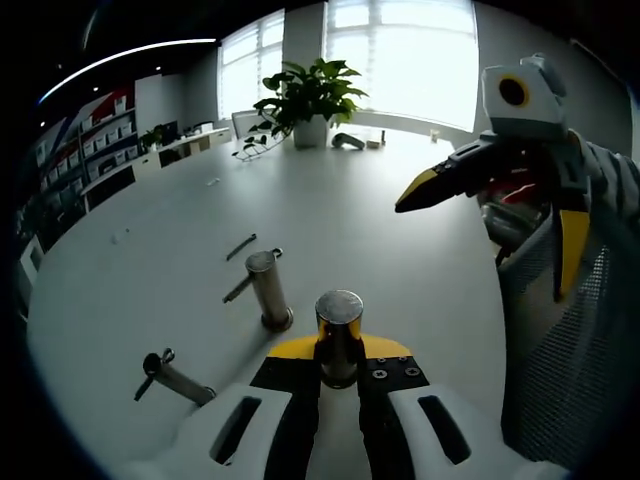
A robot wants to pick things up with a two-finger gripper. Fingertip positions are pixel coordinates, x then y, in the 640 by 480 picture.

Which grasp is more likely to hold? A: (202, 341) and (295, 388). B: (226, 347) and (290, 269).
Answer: B

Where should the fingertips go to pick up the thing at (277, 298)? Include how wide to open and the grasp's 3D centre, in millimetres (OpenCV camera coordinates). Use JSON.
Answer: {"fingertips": [[229, 285], [313, 309]], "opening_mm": 68, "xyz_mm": [-47, 36, 138]}

